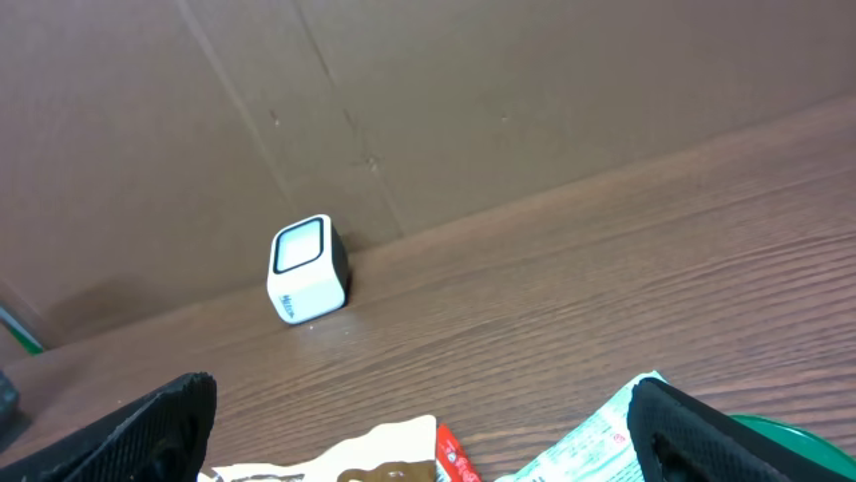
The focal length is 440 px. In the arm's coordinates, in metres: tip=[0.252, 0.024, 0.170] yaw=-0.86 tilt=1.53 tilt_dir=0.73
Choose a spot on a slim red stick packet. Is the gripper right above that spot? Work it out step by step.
Slim red stick packet: pixel (452, 461)
Going straight down, the gripper lands: below the picture
Gap right in the picture: about -0.050 m
Gap up in the picture: about 0.113 m
Picture right, in the arm's axes = (cos(yaw), sin(yaw)) = (cos(-0.86), sin(-0.86)) = (0.652, -0.758)
Picture up, in the arm's axes = (-sin(yaw), cos(yaw)) = (0.758, 0.652)
Move = gap right * picture right + gap up * picture up = -0.050 * (0.652, -0.758) + 0.113 * (0.758, 0.652) = (0.053, 0.112) m
Goal = tip + move = (0.252, 0.024) + (0.053, 0.112) = (0.305, 0.136) m
Length of the move = sqrt(0.053^2 + 0.112^2) = 0.124 m
Lined up (within 0.02 m)? 0.124 >= 0.02, so no
